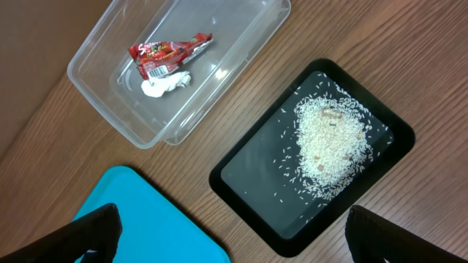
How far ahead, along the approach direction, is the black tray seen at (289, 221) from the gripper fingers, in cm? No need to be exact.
23 cm
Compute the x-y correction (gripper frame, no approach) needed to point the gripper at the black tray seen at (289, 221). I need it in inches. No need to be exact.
right: 4 in, down: 9 in
